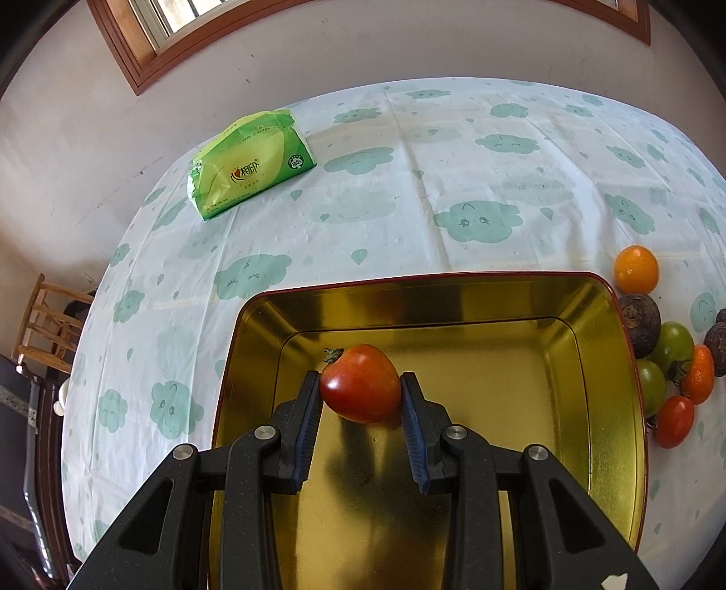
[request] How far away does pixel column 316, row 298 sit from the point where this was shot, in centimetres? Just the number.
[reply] 12.6
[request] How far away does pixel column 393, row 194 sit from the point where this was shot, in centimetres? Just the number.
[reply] 21.1
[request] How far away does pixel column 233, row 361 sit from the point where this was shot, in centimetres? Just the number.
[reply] 11.7
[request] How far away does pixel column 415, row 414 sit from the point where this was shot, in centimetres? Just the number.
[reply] 8.6
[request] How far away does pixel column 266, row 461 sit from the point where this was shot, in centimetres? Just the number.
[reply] 6.8
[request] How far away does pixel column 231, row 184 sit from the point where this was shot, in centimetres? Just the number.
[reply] 23.8
